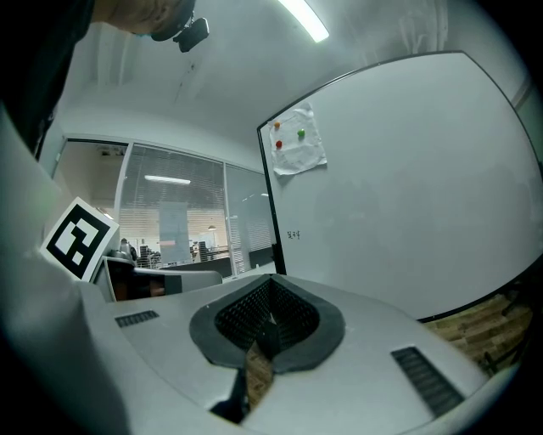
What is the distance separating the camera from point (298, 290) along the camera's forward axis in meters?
0.079

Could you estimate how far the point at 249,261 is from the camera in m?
1.674

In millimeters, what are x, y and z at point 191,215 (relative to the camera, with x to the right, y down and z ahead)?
(-916, -7, 1305)

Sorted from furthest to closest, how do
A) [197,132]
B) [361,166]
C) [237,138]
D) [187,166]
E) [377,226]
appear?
[237,138]
[197,132]
[187,166]
[361,166]
[377,226]

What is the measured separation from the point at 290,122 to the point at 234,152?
5.701 ft

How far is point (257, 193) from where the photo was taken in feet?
6.896

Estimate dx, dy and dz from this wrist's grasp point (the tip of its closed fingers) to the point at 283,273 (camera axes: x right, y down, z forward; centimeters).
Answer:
(4.9, 16.1, 33.9)

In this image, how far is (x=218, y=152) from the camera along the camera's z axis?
1.688 meters

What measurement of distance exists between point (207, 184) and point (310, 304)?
5.686 feet

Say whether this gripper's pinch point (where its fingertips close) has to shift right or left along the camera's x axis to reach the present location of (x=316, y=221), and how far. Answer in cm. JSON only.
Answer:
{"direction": "right", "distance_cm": 14.6}

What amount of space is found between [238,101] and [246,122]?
0.452 meters

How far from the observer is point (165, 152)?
3.866 feet

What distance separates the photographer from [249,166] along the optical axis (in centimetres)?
207.2

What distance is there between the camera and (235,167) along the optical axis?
1.869m

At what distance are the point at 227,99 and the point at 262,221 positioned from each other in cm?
229.1

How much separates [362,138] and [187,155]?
1.821 metres

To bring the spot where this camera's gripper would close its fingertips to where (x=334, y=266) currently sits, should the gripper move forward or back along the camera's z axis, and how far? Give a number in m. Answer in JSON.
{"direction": "forward", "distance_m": 0.240}

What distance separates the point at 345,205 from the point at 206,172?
1.691 meters

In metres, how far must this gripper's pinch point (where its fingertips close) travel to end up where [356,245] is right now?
0.319

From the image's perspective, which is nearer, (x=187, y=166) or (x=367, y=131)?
(x=367, y=131)

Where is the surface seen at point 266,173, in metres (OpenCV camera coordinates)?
(-0.023, -0.174, 0.510)

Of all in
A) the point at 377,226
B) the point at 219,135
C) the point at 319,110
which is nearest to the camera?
the point at 377,226

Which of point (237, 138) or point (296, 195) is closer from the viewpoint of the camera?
point (296, 195)

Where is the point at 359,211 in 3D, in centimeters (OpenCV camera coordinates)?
(23.8, -1.1, 31.2)

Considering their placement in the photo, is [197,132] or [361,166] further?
[197,132]

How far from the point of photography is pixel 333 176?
13.93 inches

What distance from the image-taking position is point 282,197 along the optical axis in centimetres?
46.3
